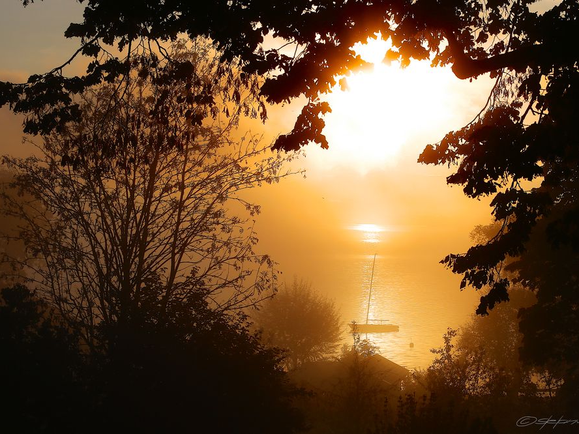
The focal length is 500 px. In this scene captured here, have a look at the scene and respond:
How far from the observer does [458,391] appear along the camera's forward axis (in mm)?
21205

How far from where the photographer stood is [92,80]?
679 centimetres

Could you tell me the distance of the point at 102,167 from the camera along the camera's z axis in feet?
24.0

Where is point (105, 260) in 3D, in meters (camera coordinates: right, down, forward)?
(-4.64, 1.10, 12.73)

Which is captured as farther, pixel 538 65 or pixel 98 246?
pixel 98 246

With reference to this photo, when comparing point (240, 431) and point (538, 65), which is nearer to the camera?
point (538, 65)

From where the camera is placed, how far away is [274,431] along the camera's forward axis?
37.9 ft

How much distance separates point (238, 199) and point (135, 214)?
2854mm

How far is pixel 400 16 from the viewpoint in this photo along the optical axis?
6818 mm

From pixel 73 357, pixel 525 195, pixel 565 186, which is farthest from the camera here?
pixel 565 186

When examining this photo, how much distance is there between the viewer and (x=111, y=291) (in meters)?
12.3

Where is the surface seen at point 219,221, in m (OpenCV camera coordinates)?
(-1.98, 0.14, 14.12)

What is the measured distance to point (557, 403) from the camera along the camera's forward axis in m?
24.1

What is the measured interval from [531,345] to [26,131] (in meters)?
21.3

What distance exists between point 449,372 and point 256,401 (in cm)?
1928

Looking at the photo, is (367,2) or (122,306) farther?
(122,306)

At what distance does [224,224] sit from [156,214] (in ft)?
6.19

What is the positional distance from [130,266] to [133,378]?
360cm

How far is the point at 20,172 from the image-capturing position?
1476cm

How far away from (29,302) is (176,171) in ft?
41.8

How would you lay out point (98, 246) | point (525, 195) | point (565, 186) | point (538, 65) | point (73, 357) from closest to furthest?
point (538, 65), point (525, 195), point (73, 357), point (98, 246), point (565, 186)

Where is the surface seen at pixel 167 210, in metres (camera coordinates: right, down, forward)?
(-3.42, -0.19, 14.01)

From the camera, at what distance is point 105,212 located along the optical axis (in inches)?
516
